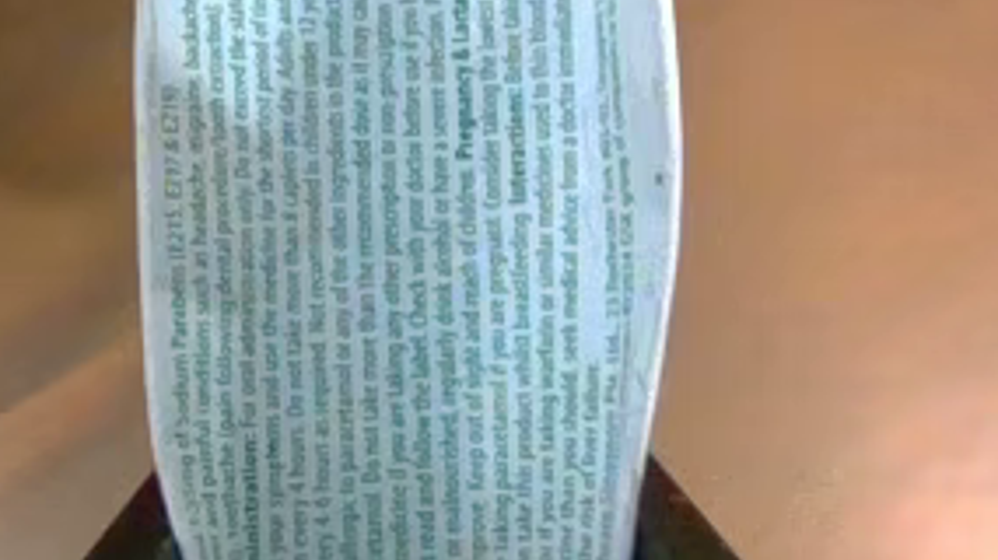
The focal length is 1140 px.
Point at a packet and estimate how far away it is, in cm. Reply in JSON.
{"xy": [414, 145], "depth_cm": 7.6}
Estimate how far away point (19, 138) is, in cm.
18.2
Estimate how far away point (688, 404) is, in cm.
25.8
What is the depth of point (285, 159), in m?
0.08
